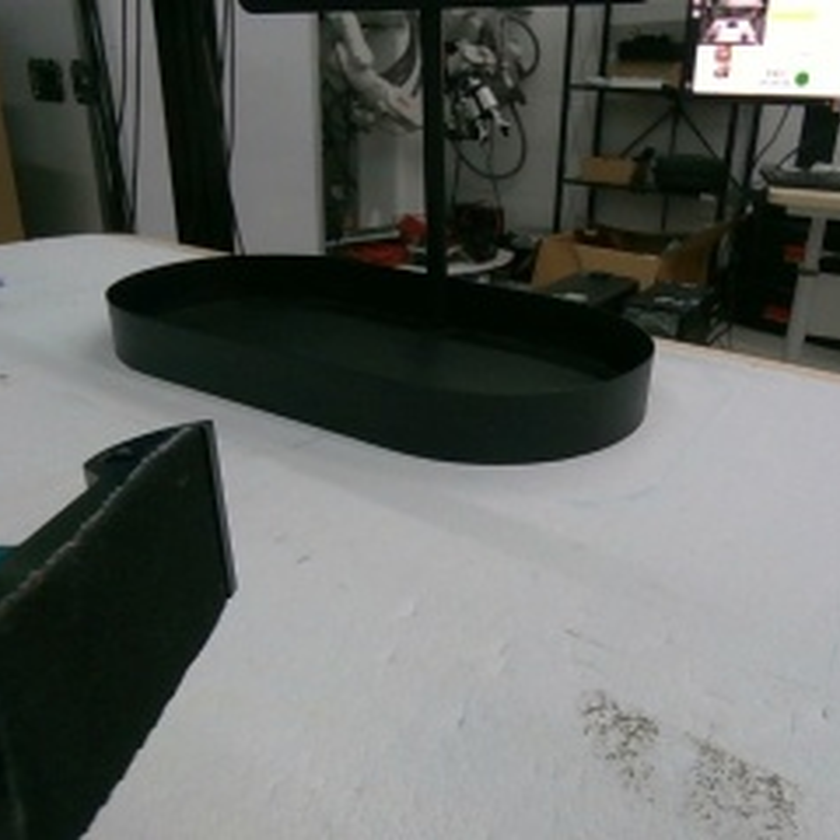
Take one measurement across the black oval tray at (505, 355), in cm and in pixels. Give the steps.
Real size ≈ 25.5 cm
Opposite edges: (109, 311), (644, 402)
Size in pixels = √((644 − 109)² + (402 − 311)²) = 543 px
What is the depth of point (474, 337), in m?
0.439
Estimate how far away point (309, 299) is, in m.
0.483
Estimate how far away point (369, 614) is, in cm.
21.1
